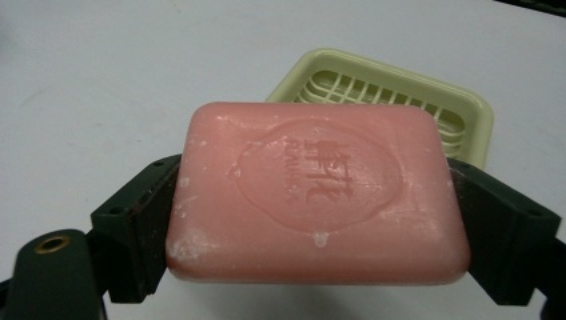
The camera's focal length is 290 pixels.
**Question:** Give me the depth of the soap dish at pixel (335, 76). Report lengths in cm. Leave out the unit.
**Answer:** 20

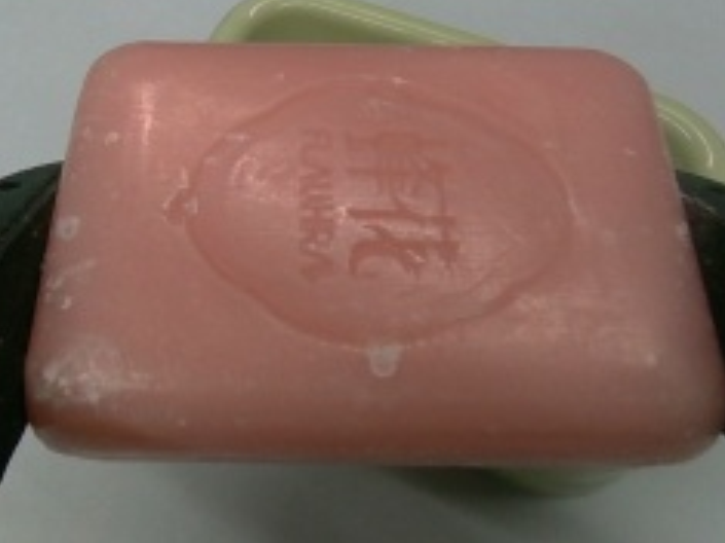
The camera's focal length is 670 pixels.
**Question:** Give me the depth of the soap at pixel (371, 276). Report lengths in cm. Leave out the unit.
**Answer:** 7

